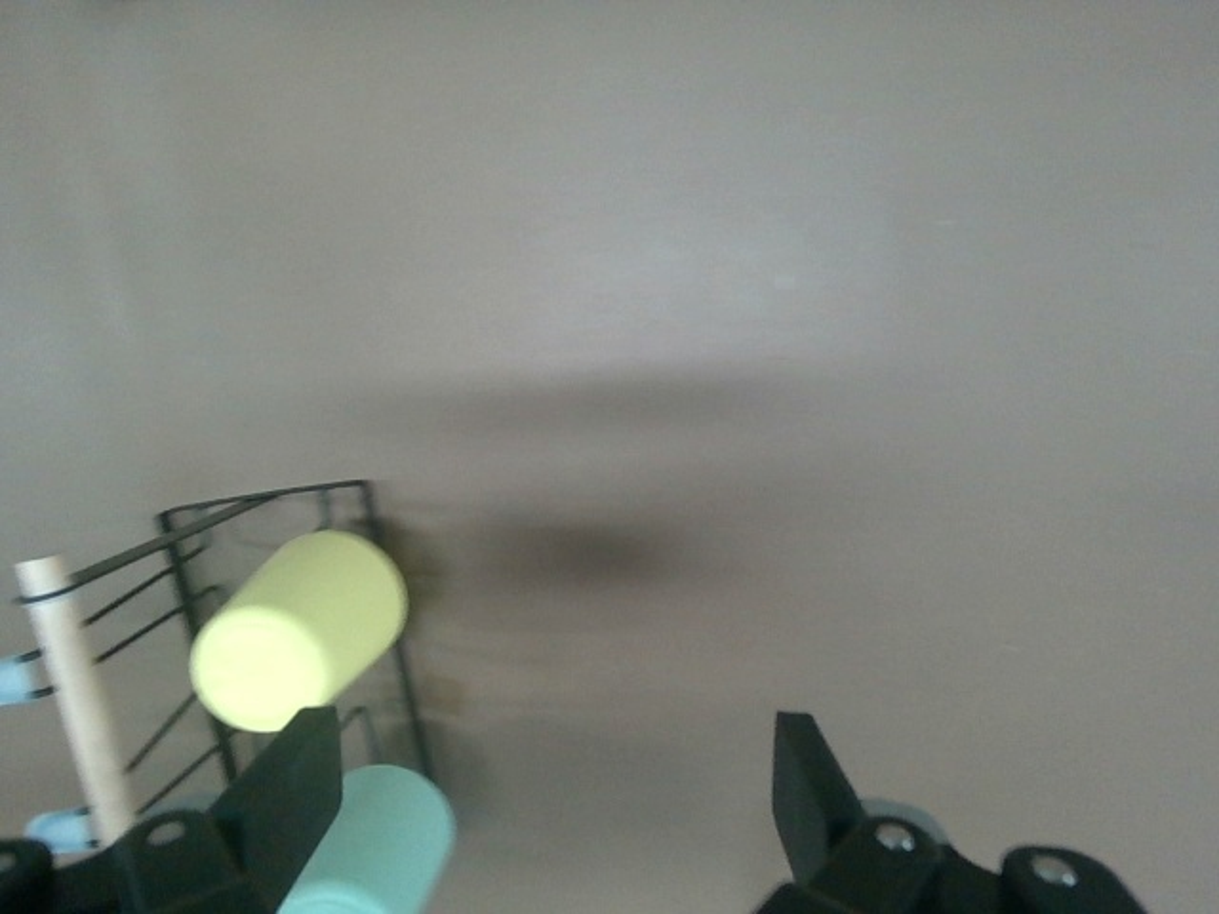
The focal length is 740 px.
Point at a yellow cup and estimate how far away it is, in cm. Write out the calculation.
Pixel: (319, 610)
Edge pixels: (216, 715), (380, 551)
Size in pixels = √((380 - 216)² + (715 - 551)²) = 232 px
Real size ≈ 10.7 cm
Depth = focal length × real size / size in pixels = 740 × 10.7 / 232 = 34.1 cm
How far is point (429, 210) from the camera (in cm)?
41.5
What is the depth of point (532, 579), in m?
0.451
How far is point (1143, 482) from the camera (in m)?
0.425
